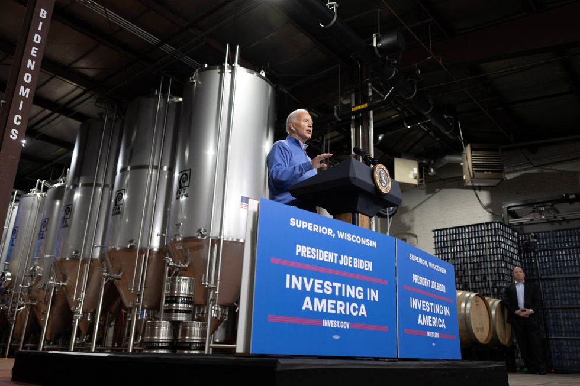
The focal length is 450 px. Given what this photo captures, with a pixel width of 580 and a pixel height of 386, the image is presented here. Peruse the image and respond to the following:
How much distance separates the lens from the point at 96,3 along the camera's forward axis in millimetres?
6773

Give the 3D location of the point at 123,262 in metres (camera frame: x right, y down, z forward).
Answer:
(-2.46, 1.03, 6.66)

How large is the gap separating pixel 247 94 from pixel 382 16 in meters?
3.02

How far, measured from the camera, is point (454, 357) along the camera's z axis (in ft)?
9.70

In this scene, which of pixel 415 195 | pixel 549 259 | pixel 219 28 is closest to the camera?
pixel 219 28

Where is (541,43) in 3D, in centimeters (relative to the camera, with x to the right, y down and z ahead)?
(404, -240, 721)

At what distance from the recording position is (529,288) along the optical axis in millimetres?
8617

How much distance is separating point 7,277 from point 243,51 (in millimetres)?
7407

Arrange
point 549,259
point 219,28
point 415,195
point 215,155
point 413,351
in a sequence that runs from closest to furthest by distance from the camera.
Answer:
1. point 413,351
2. point 215,155
3. point 219,28
4. point 549,259
5. point 415,195

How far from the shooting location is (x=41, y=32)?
145 inches

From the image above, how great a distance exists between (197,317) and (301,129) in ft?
11.5

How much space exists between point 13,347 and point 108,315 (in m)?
3.44

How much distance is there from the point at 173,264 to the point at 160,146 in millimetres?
2558

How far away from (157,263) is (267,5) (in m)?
4.33

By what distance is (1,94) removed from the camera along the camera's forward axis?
32.1ft

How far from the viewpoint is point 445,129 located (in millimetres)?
9875

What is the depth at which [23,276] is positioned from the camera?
9.73 meters

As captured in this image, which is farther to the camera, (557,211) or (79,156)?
(557,211)

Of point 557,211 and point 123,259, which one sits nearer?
point 123,259

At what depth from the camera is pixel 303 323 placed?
182 centimetres

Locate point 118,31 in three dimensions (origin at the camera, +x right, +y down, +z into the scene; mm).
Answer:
(-2913, -2747, 7613)

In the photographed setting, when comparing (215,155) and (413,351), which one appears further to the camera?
(215,155)

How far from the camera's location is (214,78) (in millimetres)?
6535
